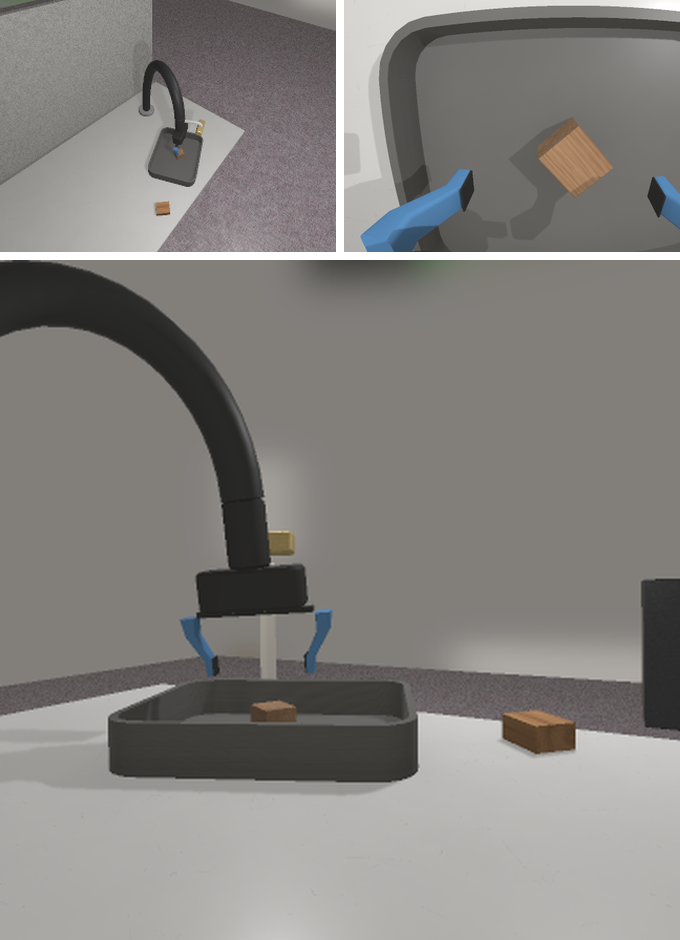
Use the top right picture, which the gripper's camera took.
the depth at the spot at pixel (553, 57)? Roughly is fine.
Answer: Approx. 183 mm
the depth at the block at pixel (573, 158)? Roughly is fine.
Answer: Approx. 166 mm
the depth at the tray at pixel (550, 76)? Roughly is fine.
Answer: Approx. 186 mm
the depth at the spot at pixel (542, 251)? Roughly is fine.
Answer: Approx. 220 mm
the depth at the spot at pixel (399, 170)? Roughly is fine.
Answer: Approx. 168 mm
the depth at the spot at pixel (531, 137)? Roughly is fine.
Answer: Approx. 197 mm
